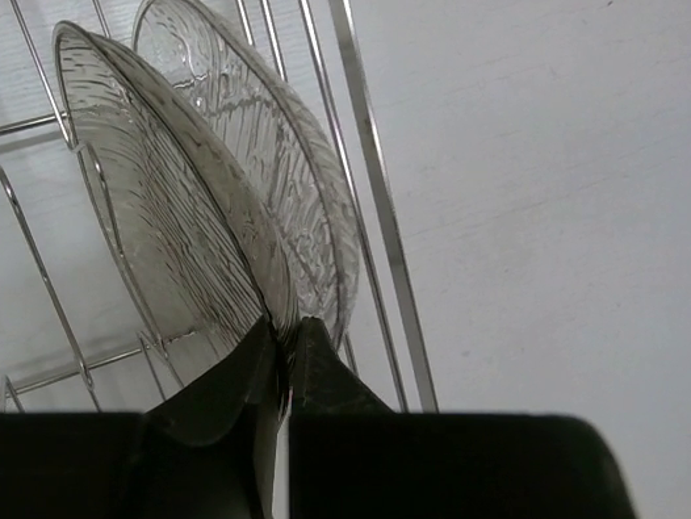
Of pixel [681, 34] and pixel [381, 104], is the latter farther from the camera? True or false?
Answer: false
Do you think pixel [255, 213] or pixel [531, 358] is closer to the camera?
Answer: pixel [255, 213]
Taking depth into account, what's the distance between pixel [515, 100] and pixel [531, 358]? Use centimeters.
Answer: 16.1 centimetres
